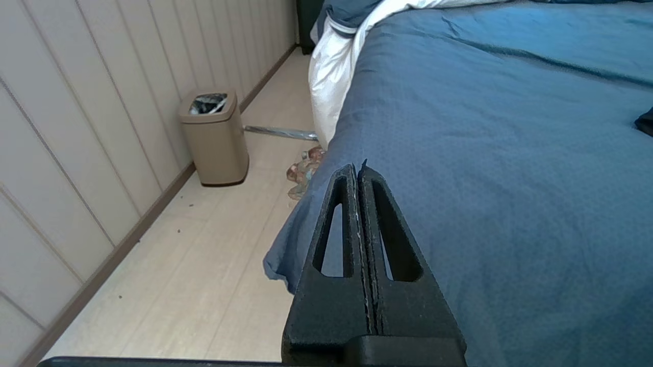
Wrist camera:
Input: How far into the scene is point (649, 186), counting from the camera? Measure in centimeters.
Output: ~31.3 centimeters
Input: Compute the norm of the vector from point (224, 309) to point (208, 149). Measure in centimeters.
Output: ~47.0 centimeters
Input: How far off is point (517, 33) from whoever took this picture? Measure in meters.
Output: ~0.625 meters
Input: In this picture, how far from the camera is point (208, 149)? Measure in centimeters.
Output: ~97.6 centimeters
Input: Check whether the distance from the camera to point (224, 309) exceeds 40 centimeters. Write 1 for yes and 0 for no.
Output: 1
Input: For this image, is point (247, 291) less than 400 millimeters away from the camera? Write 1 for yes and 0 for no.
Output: 0
